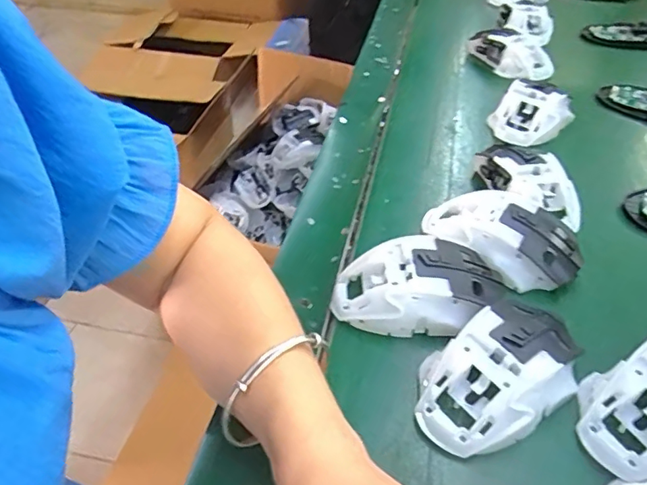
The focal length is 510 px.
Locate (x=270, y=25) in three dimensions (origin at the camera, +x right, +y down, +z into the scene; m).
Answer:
(-0.199, -0.815, 1.931)

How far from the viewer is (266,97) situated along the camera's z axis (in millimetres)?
1153

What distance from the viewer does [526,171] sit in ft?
1.399

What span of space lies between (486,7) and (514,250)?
57.2cm

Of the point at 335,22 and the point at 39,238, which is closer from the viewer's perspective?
the point at 39,238

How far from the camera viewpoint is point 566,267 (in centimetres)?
36.8

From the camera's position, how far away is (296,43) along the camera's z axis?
56.26 inches

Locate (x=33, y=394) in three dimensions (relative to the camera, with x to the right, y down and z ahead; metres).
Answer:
(-0.118, 0.062, 0.210)

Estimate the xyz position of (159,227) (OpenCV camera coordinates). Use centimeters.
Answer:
(-9.1, -0.8, 28.4)

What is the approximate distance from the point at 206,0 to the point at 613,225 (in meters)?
1.975

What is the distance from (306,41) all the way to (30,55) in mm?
1288

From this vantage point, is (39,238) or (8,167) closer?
(8,167)

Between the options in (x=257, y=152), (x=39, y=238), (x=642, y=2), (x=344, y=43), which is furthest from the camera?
(x=344, y=43)

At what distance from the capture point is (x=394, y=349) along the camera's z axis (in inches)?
13.25

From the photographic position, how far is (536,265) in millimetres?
365

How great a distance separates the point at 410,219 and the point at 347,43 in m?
0.902

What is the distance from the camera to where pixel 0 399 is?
0.644 feet

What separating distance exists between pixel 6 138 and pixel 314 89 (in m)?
0.930

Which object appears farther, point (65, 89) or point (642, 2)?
point (642, 2)

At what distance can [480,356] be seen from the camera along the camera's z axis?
296 mm

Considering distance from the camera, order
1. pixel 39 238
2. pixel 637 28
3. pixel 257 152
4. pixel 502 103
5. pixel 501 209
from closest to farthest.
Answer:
1. pixel 39 238
2. pixel 501 209
3. pixel 502 103
4. pixel 637 28
5. pixel 257 152

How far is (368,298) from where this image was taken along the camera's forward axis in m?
0.345

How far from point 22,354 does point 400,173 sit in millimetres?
363
